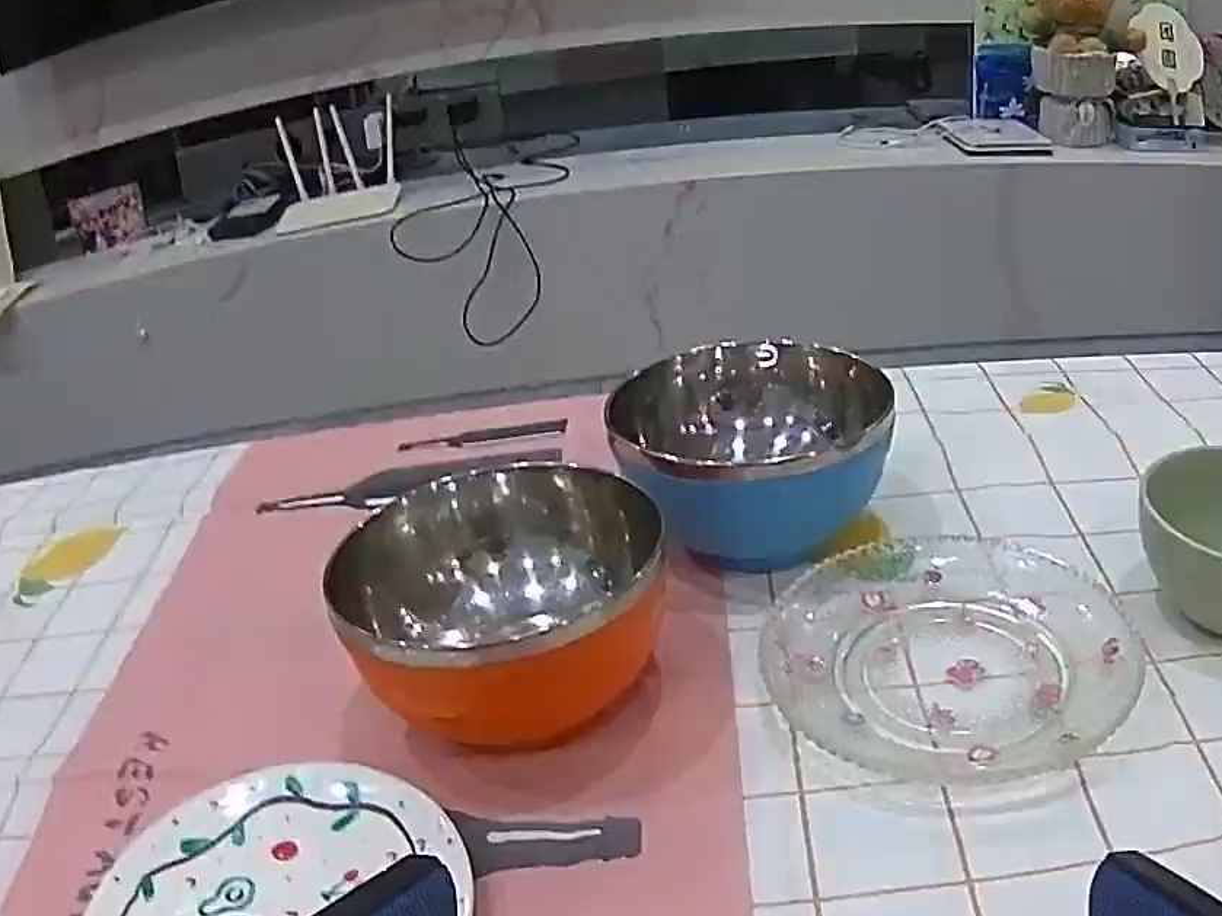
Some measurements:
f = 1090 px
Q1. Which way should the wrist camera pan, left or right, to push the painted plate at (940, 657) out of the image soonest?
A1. Left.

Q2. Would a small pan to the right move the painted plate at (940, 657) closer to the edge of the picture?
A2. No.

